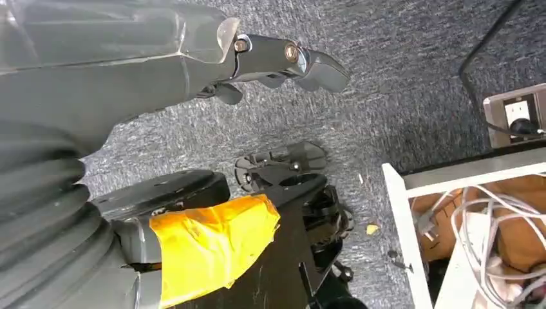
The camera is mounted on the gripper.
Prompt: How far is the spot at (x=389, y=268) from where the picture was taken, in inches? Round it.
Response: 26 in from the camera.

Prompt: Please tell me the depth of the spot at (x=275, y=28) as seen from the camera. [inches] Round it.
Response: Somewhere near 24 in.

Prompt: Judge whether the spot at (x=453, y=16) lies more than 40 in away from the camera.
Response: nope

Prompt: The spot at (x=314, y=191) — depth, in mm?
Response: Roughly 256 mm from the viewpoint.

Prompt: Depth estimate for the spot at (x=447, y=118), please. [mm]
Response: 553 mm, roughly.

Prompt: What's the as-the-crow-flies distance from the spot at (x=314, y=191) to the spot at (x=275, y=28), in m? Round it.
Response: ~0.46 m

